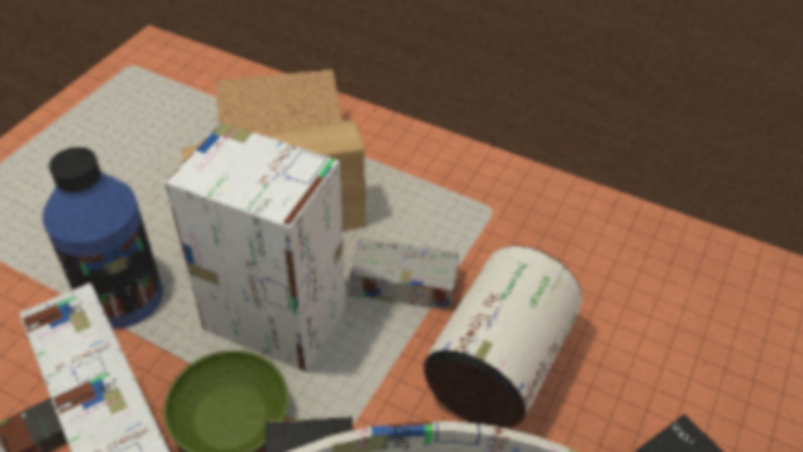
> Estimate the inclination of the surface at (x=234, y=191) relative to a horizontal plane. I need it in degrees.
1
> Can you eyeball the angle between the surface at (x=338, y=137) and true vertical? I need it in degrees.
90
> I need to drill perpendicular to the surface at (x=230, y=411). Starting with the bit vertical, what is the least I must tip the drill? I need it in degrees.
0
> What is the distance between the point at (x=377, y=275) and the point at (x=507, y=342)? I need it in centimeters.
13
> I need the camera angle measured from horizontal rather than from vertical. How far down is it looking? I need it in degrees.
47
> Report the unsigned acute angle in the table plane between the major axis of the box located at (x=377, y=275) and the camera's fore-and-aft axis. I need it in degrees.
82
